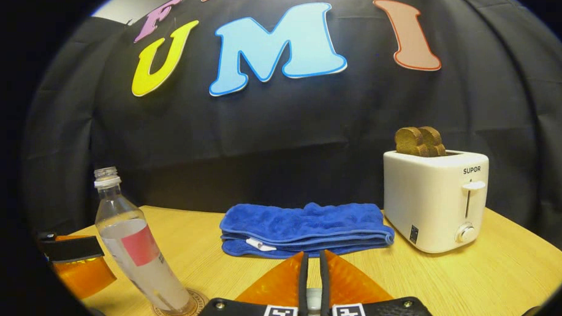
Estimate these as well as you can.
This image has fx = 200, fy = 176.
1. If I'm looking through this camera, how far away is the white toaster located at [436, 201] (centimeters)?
About 19.1 cm from the camera.
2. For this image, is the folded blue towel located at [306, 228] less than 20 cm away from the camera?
Nope.
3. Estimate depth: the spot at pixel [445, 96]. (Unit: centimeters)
Approximately 36.1 cm.
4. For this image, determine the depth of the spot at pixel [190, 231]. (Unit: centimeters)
Somewhere near 40.2 cm.
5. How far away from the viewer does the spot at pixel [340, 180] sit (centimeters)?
44.6 cm.
